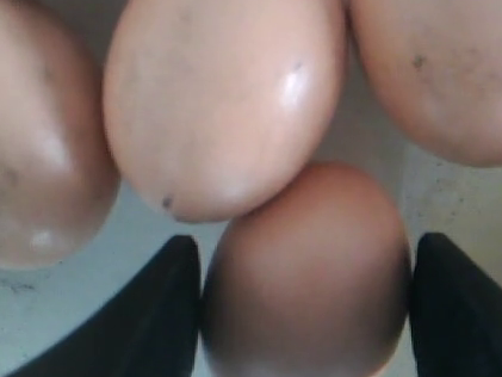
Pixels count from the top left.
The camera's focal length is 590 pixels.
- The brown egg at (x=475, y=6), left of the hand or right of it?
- Right.
